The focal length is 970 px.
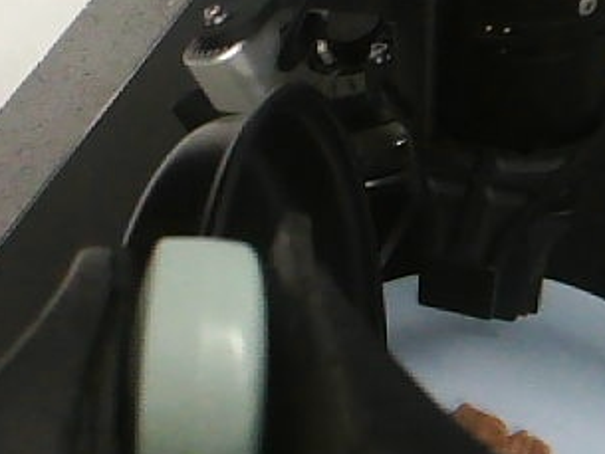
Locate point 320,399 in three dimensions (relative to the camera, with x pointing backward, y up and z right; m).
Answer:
(-0.093, -0.016, 0.001)

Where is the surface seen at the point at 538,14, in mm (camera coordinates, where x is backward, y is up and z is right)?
(-265, 57, 64)

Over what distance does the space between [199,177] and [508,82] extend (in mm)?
131

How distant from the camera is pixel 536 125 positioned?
0.943 ft

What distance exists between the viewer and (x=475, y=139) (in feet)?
0.96

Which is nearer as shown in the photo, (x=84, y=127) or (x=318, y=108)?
(x=318, y=108)

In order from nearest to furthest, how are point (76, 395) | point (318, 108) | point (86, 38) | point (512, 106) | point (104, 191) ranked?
point (76, 395) < point (318, 108) < point (512, 106) < point (104, 191) < point (86, 38)

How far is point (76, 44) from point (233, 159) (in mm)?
540

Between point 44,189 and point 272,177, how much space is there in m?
0.41

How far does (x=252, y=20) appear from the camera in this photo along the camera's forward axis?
0.926ft

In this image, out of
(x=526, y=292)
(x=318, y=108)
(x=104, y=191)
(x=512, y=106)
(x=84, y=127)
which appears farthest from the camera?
(x=84, y=127)

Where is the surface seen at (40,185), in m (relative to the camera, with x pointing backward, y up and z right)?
(-0.608, 0.026, -0.166)

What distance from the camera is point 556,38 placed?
0.27 m

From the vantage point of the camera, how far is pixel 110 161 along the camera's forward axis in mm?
589

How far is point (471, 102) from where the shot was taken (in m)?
0.29

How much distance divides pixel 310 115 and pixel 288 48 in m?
0.08

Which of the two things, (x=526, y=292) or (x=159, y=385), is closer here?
(x=159, y=385)

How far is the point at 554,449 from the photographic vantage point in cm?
35.7

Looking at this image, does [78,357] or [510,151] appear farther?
[510,151]

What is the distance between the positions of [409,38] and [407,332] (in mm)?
136

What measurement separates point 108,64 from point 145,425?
1.911 feet

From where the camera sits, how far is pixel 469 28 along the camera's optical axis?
27.2 cm

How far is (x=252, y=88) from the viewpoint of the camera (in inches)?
11.38
